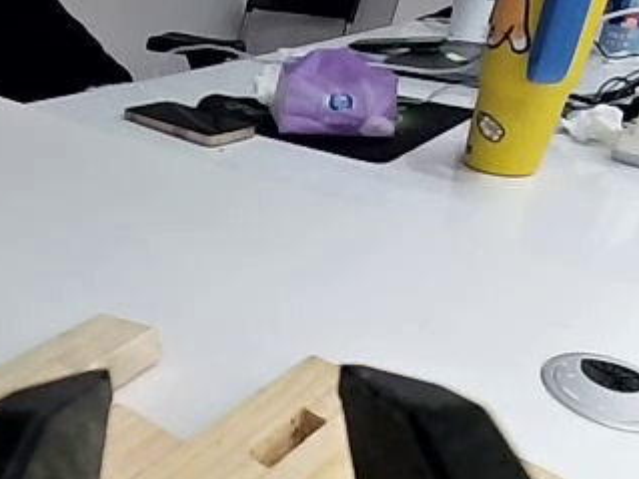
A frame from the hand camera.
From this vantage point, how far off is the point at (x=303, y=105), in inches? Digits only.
26.0
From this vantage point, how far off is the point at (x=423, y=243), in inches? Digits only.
17.7
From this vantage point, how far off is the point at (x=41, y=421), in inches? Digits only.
2.6
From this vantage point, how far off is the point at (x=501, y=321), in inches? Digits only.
14.1
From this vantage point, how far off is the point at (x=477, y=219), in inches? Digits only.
19.8
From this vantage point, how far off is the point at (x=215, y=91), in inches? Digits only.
32.1
